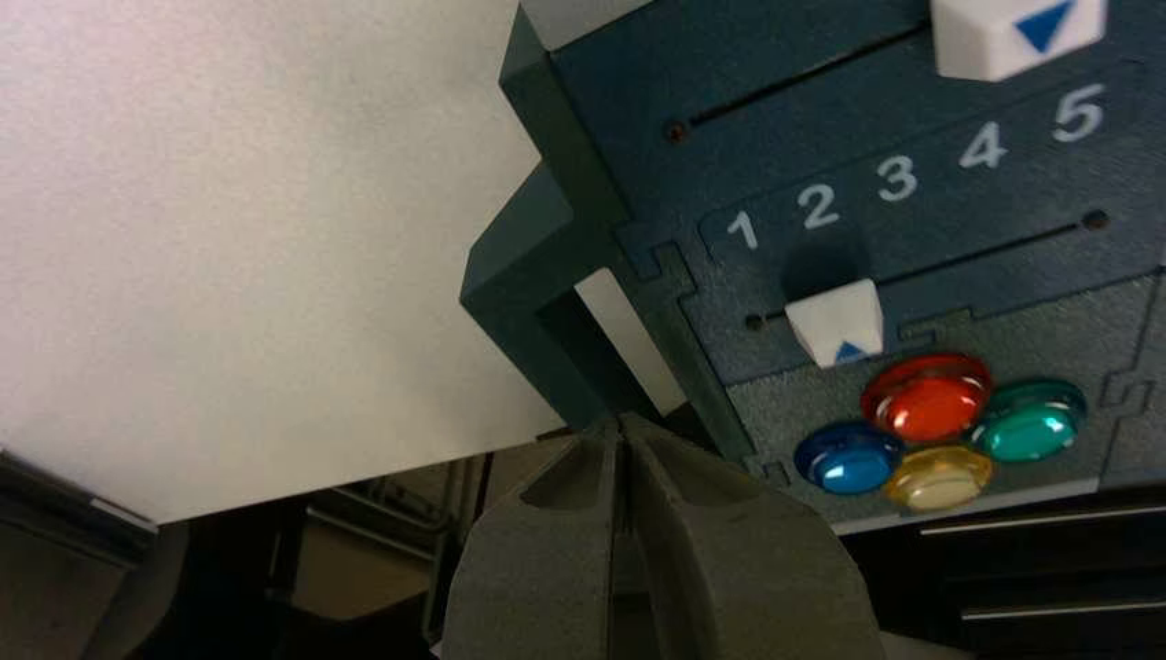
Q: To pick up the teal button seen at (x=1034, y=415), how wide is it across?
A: 2.6 centimetres
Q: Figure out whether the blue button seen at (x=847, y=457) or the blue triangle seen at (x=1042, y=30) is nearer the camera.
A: The blue triangle
